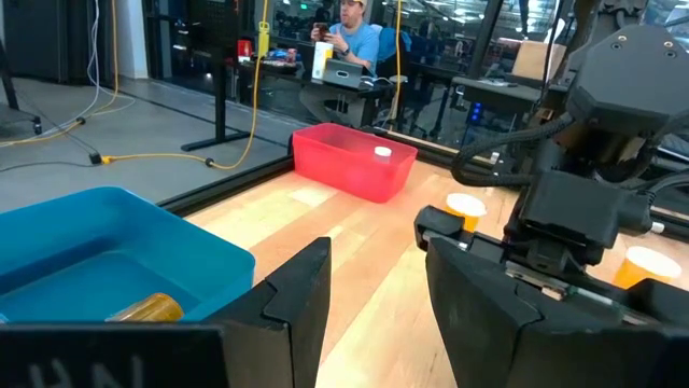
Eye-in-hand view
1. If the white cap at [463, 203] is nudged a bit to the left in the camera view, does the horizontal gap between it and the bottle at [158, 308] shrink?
yes
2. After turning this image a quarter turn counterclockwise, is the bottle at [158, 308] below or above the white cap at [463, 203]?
below
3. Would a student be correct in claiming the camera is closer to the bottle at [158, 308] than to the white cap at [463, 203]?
yes
